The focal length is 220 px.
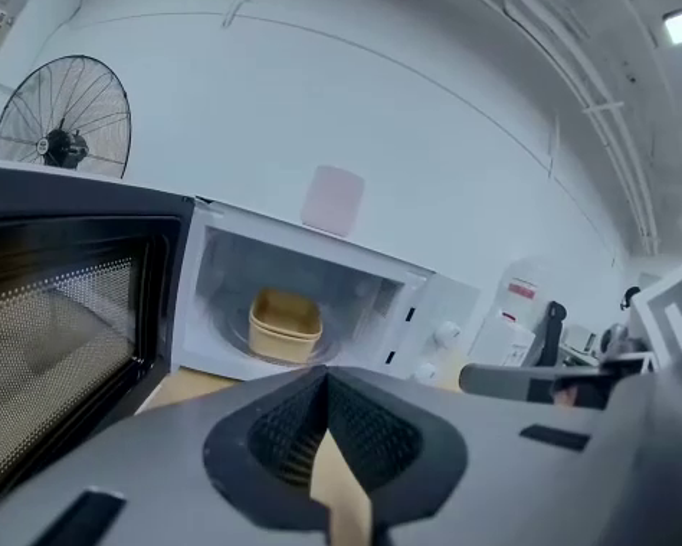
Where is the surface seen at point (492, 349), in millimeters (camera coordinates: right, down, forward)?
(1139, 583, 1436)

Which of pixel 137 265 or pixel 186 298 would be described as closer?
pixel 137 265

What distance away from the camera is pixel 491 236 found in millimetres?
1391

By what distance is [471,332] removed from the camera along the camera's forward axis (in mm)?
1528

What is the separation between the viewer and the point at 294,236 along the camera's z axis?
0.876 ft

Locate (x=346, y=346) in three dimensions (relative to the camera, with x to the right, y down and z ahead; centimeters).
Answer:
(1.1, 15.4, 44.5)

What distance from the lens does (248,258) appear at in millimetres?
527

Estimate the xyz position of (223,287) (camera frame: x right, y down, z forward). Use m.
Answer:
(-0.289, 0.039, 0.495)

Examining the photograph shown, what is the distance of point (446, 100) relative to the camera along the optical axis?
1.139m

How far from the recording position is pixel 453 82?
43.55 inches

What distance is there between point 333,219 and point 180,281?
0.783ft

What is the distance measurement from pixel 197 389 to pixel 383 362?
0.997ft

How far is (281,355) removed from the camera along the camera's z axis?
1.088ft

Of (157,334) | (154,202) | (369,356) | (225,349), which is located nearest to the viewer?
(154,202)

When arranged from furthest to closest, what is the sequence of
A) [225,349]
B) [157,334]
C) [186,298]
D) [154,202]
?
[225,349]
[186,298]
[157,334]
[154,202]

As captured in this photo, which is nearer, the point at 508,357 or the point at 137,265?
the point at 137,265

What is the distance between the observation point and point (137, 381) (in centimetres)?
17.1

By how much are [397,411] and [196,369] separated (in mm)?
342

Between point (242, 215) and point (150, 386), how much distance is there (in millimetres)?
248

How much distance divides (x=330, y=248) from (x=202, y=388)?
11.22 inches

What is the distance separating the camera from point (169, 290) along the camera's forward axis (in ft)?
0.684

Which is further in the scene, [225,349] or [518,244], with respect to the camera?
[518,244]

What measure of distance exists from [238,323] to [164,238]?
0.259 metres
